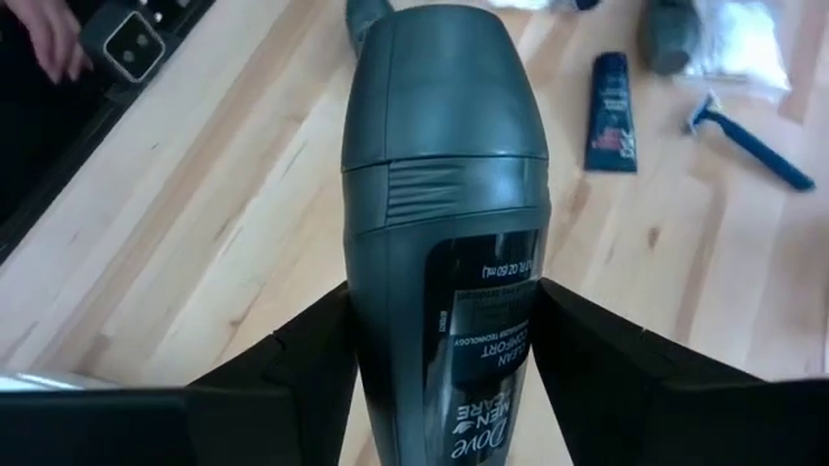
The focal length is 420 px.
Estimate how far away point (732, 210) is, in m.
0.351
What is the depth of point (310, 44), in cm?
38.5
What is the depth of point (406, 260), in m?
0.080
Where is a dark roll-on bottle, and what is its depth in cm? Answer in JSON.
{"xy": [444, 144], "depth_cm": 7.8}
